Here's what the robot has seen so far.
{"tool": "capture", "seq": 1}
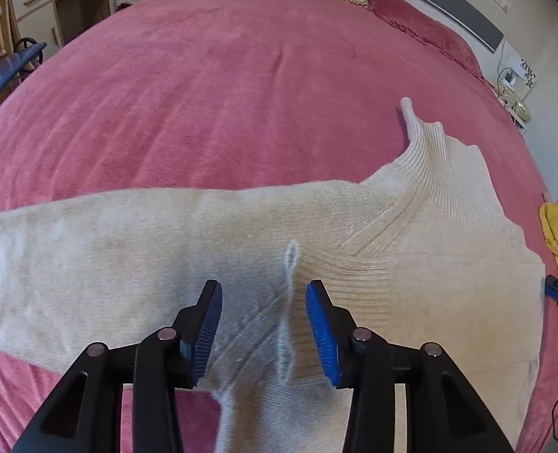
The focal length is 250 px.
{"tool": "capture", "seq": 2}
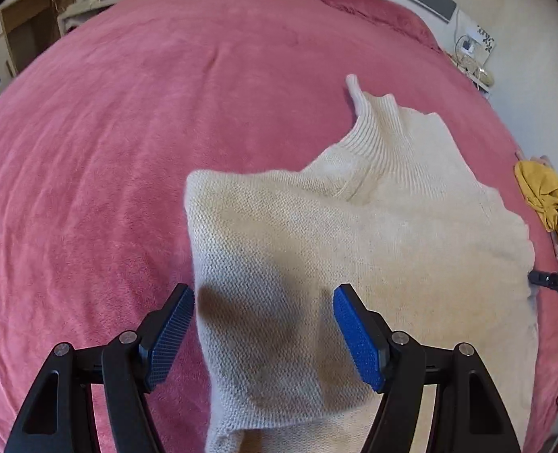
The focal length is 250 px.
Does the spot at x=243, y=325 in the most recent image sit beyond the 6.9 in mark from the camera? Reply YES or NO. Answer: NO
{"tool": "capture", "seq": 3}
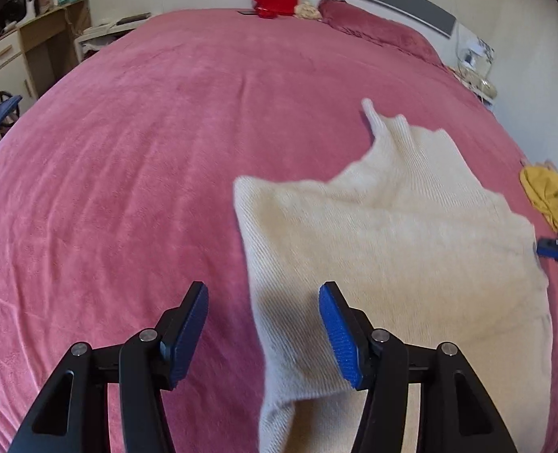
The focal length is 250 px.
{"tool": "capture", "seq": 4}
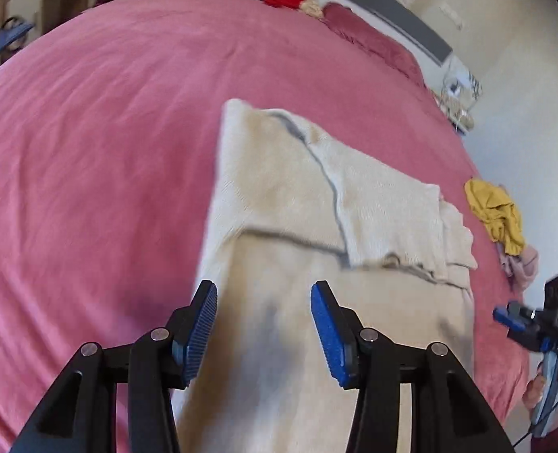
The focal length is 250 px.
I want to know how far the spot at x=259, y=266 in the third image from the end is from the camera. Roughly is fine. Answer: ~5 in
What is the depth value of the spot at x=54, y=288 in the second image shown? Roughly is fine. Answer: ~5 in
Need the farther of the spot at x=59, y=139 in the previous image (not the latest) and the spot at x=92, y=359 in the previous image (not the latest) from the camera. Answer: The spot at x=59, y=139 in the previous image (not the latest)
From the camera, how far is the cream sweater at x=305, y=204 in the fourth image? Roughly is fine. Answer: ~9 in
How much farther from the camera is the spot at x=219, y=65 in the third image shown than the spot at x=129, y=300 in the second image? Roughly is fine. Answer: 10 in
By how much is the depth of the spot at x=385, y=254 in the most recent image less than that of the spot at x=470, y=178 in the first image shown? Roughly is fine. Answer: 2 in
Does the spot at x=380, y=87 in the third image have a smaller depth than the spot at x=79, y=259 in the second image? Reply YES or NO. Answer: NO
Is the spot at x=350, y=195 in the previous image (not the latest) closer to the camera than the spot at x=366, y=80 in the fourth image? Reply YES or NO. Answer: YES
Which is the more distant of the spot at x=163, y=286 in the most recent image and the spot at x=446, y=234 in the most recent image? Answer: The spot at x=446, y=234 in the most recent image
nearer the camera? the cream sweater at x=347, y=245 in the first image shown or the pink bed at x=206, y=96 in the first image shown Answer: The cream sweater
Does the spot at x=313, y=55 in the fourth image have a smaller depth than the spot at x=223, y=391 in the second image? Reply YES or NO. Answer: NO
